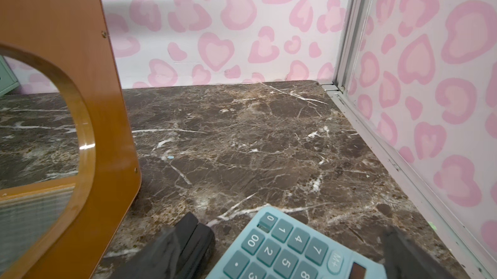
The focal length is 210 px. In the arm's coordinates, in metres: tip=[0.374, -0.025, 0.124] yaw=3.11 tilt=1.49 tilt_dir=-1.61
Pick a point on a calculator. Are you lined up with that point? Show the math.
Calculator: pixel (284, 263)
Where the gripper would land if it went straight down: below the picture
Error right in the picture ≈ 0.006 m
Error up in the picture ≈ 0.032 m
Picture right, in the arm's axes = (cos(yaw), sin(yaw)) = (cos(3.11), sin(3.11)) = (-1.000, 0.032)
Picture up, in the arm's axes = (-sin(yaw), cos(yaw)) = (-0.032, -1.000)
Move = error right × picture right + error up × picture up = 0.006 × (-1.000, 0.032) + 0.032 × (-0.032, -1.000) = (-0.007, -0.032) m
Goal = tip + move = (0.374, -0.025) + (-0.007, -0.032) = (0.367, -0.057) m
Length of the move = √((-0.007)² + (-0.032)²) = 0.033 m
Lined up (within 0.02 m)? 0.033 ≥ 0.02, so no
